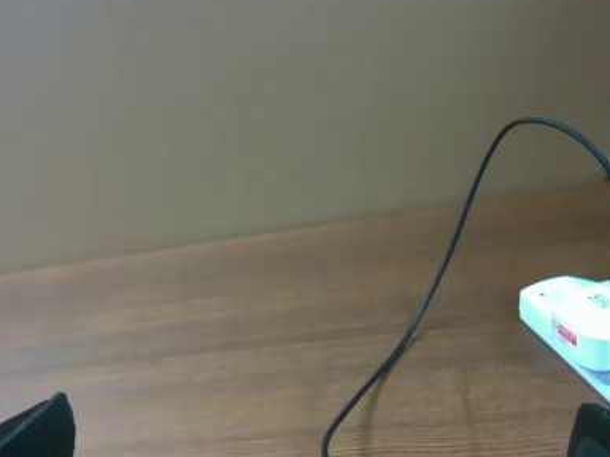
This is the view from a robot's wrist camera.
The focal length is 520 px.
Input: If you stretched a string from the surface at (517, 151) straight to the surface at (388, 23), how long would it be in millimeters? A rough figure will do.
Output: roughly 209 mm
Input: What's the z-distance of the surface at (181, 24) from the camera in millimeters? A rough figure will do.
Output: roughly 547 mm
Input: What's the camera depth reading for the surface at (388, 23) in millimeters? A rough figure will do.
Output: roughly 536 mm
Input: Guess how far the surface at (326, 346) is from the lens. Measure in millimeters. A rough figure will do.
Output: roughly 411 mm
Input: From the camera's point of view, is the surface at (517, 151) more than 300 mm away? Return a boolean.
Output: true
